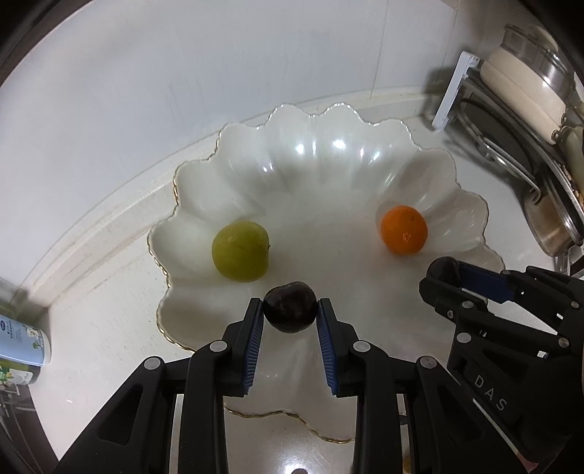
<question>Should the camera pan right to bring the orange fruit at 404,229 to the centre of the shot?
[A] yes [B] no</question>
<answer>[A] yes</answer>
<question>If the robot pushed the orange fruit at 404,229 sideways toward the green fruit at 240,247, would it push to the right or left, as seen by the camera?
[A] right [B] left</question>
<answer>[B] left</answer>
